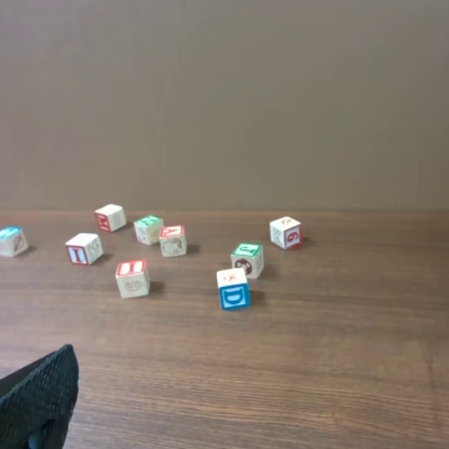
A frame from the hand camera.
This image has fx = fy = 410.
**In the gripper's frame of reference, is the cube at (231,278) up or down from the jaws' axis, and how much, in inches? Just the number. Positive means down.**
+6.1

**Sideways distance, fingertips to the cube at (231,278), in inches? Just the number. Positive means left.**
+1.8

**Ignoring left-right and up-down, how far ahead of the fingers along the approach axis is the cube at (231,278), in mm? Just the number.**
284

